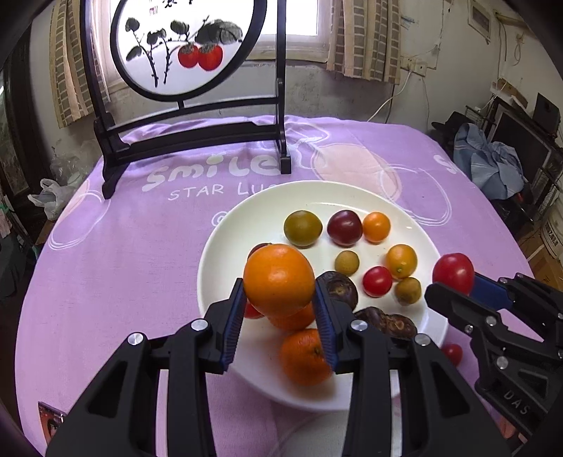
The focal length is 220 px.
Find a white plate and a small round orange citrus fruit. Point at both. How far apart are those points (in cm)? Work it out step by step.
White plate: pixel (257, 219), depth ≈ 24.7 cm
Small round orange citrus fruit: pixel (278, 278), depth ≈ 9.7 cm
Difference in the image plane ≈ 4.3 cm
Depth difference = 24.7 − 9.7 = 15.0 cm
Distance = √(difference in the image plane² + depth difference²) = √(4.3² + 15.0²) = 15.6 cm
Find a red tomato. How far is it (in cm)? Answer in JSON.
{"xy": [452, 270], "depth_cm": 9.6}
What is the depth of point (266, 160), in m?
0.361
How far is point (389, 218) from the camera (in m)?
0.250
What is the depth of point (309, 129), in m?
0.438
